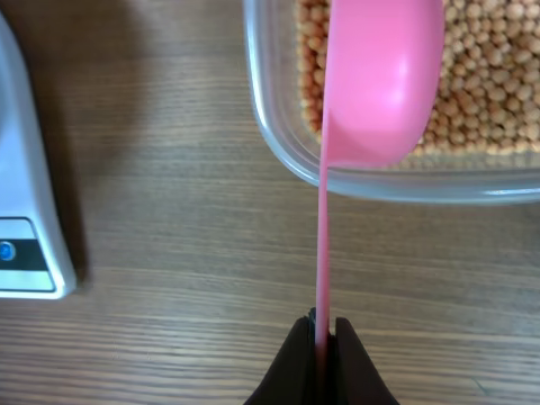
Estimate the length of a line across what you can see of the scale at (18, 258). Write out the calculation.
Actual size ≈ 15.8 cm
Opposite edges: (21, 57), (21, 297)
Apparent size = 297 - 57 = 240 px
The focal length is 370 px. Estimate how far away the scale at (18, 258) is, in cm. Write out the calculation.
Distance from the camera = focal length · actual size / apparent size = 370 · 15.8 / 240 = 24.4 cm
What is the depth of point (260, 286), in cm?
23.8
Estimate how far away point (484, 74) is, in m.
0.17
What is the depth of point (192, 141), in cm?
22.3
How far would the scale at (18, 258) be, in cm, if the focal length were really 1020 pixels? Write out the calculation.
Distance from the camera = focal length · actual size / apparent size = 1020 · 15.8 / 240 = 67.2 cm
